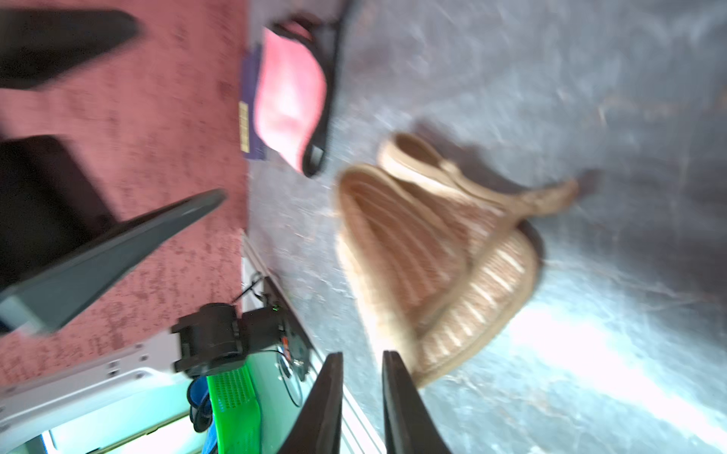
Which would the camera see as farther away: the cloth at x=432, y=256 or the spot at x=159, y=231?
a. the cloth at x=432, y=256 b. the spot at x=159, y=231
a. the cloth at x=432, y=256

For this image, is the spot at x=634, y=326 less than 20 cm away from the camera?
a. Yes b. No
a. Yes

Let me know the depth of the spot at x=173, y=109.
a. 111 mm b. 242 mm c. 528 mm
c. 528 mm

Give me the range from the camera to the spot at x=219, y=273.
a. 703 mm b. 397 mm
a. 703 mm

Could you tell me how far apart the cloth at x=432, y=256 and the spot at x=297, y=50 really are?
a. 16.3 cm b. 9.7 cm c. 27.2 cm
c. 27.2 cm

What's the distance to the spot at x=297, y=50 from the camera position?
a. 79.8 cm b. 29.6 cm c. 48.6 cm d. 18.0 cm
b. 29.6 cm

